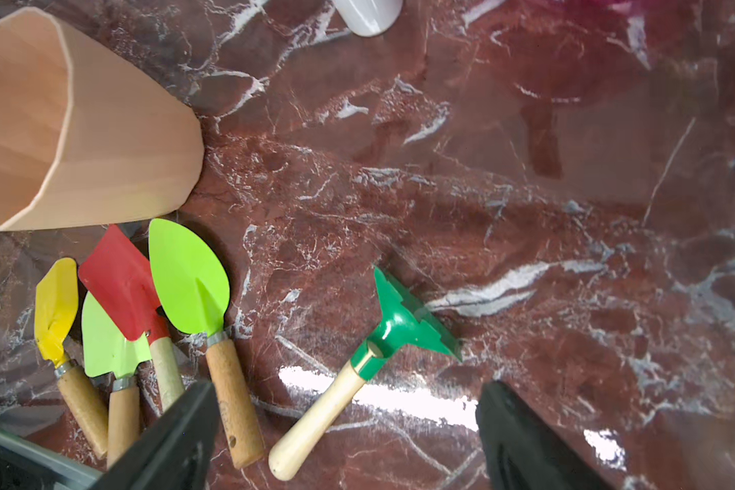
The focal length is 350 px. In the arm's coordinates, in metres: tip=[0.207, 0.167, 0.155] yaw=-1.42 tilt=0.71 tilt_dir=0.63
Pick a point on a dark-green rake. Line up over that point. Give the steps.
Dark-green rake: pixel (400, 326)
Spot straight below the gripper: (425, 322)
Error right in the picture ≈ -0.017 m
Error up in the picture ≈ -0.004 m
Picture right, in the arm's axes = (cos(yaw), sin(yaw)) = (cos(-1.42), sin(-1.42)) = (0.150, -0.989)
Picture up, in the arm's axes = (-sin(yaw), cos(yaw)) = (0.989, 0.150)
Move = error right * picture right + error up * picture up = -0.017 * (0.150, -0.989) + (-0.004) * (0.989, 0.150) = (-0.007, 0.016) m
New position = tip + move = (0.207, 0.167) + (-0.007, 0.016) = (0.200, 0.183) m
Distance to move = sqrt((-0.007)^2 + 0.016^2) = 0.017 m
Lined up to begin with (within 0.02 m)? 0.017 < 0.02, so yes
